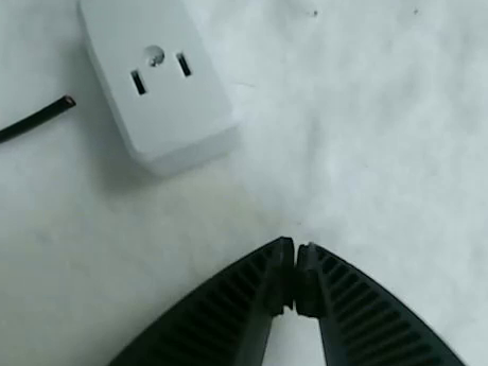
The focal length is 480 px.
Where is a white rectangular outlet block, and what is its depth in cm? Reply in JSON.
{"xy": [160, 70], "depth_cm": 12.5}
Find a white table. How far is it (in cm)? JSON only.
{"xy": [484, 99], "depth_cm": 14.7}
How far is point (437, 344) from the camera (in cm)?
9.1
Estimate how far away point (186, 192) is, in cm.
14.2
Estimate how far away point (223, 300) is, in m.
0.103
